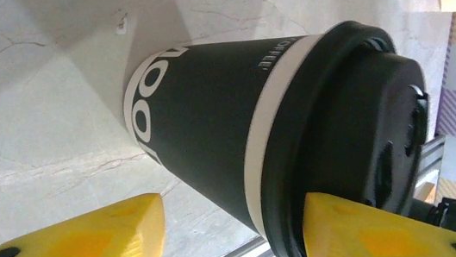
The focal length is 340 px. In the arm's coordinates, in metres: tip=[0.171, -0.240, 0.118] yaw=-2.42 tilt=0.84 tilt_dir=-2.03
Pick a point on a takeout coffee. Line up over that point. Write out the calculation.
Takeout coffee: at (209, 126)
Where the gripper would land: (80, 133)
Offset right in the image ~ 0.015 m
Offset up in the image ~ 0.017 m
Image right, in the arm's axes = (cos(yaw), sin(yaw)) = (cos(-2.42), sin(-2.42)) = (-0.751, -0.661)
Image up, in the arm's axes = (-sin(yaw), cos(yaw)) = (0.661, -0.751)
Move = offset right * image right + offset up * image up = 0.015 * (-0.751, -0.661) + 0.017 * (0.661, -0.751) = (0.000, -0.023) m
New position = tip + move = (0.171, -0.240) + (0.000, -0.023) = (0.171, -0.263) m
Distance to move = sqrt(0.000**2 + (-0.023)**2) = 0.023 m
Lined up to begin with (within 0.02 m)? 0.023 >= 0.02, so no
